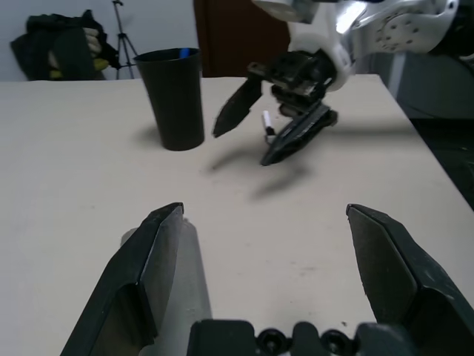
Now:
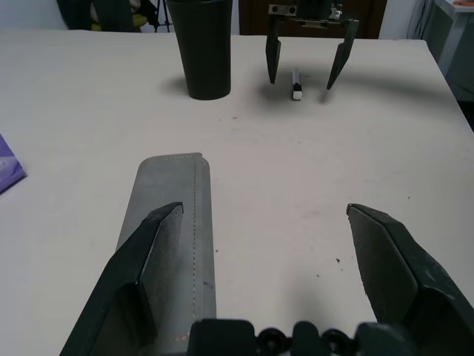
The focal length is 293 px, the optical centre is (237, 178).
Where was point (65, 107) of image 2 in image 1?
[30, 169]
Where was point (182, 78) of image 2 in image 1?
[154, 128]
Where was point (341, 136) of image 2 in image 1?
[321, 180]
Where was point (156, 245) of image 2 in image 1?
on the gripper
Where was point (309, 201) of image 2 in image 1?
[302, 257]
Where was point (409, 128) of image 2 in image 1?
[383, 166]
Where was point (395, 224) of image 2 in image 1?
on the gripper
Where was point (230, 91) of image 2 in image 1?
[204, 140]
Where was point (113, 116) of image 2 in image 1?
[85, 177]
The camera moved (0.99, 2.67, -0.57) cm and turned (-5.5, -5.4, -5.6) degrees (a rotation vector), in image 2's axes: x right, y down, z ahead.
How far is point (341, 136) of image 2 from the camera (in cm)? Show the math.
Match in image 1: (321, 180)
Lens distortion: small
Without the rotation = (321, 180) rotated by (5.5, 5.4, 5.6) degrees = (353, 161)
Shift in y = 161 − 136 = 25 px
Pixels from centre = 161 − 178 = -17 px
Depth = (focal length × move down − pixels from centre × move ahead) ÷ shift = (293 × 2.67 − (-17) × (-0.57)) ÷ 25 = (782.31 − 9.69) ÷ 25 = 772.62 ÷ 25 = 30.9 cm
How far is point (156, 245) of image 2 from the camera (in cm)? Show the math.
Match in image 1: it moves with the camera, so can't triangulate
Depth by eye ≈ 9.1 cm
